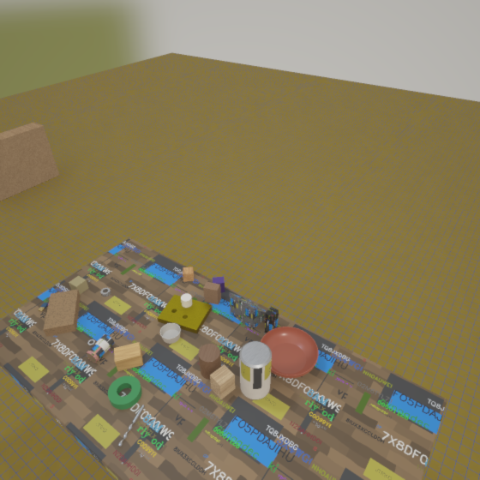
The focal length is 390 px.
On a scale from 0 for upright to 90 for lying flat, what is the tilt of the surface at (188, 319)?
85 degrees.
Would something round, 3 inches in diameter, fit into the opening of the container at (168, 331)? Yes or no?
No.
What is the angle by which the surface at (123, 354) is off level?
2 degrees.
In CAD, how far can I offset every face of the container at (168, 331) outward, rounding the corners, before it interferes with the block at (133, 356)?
2 inches.
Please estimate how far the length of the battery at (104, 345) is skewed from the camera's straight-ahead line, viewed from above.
28 degrees.
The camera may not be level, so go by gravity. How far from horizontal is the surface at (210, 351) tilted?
0 degrees.
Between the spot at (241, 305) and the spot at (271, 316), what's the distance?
3 inches.
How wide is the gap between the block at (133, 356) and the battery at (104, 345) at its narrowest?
1 inch.
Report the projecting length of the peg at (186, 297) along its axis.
1 inch.
